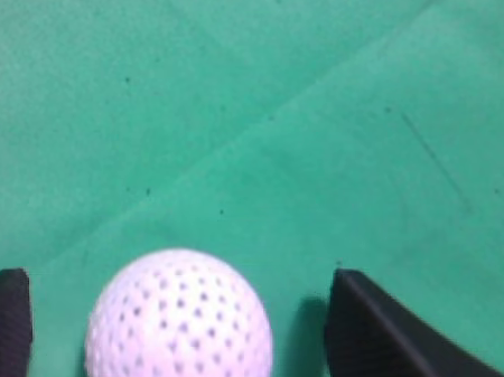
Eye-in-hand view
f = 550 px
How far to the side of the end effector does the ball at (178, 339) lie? The left-right offset of the ball at (178, 339) with respect to the end effector is 0.001 m to the left.
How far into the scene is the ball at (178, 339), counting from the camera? From the viewpoint of this photo, the ball at (178, 339) is 0.105 m away.
